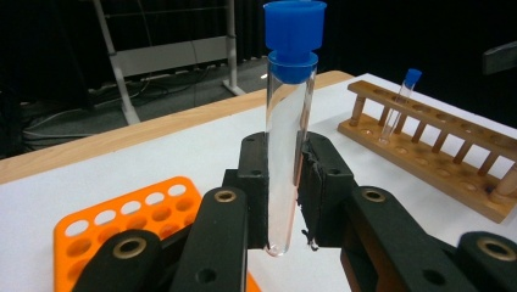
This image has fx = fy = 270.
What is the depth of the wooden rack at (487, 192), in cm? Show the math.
True span ≈ 8.9 cm
Edges: (417, 175), (448, 113)
Span in pixels = sqrt((448 - 417)^2 + (175 - 113)^2) = 69 px
Depth = focal length * true span / span in pixels = 270 * 8.9 / 69 = 34.8 cm
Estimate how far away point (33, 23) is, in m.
1.261
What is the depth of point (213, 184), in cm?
34.3
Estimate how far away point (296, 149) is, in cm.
8.0
